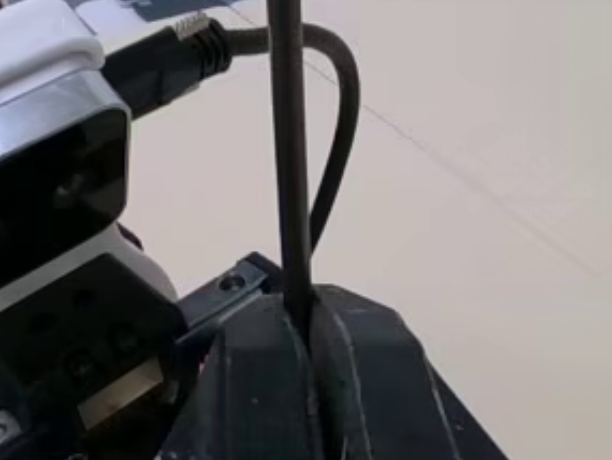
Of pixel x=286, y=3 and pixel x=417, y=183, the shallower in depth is pixel x=286, y=3.
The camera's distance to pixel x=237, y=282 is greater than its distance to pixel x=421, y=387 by 11.4 cm.
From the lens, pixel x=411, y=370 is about 7.7 cm away.
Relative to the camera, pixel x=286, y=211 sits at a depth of 9.5 cm.
